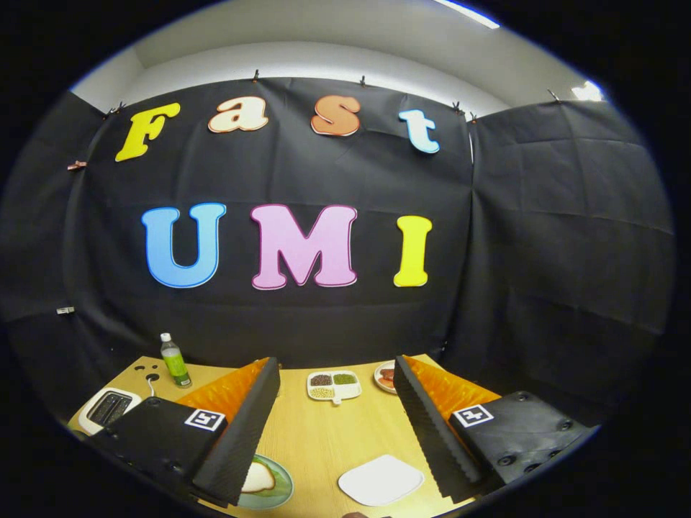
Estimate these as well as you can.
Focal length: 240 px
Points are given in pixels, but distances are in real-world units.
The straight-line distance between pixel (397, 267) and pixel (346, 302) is 0.244 m.
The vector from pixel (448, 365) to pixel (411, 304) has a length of 0.481 m.
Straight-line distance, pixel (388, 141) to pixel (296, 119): 0.374 m.
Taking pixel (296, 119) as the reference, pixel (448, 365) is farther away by 0.259 m.
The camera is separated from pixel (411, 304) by 0.901 m.
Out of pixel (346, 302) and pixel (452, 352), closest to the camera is pixel (346, 302).
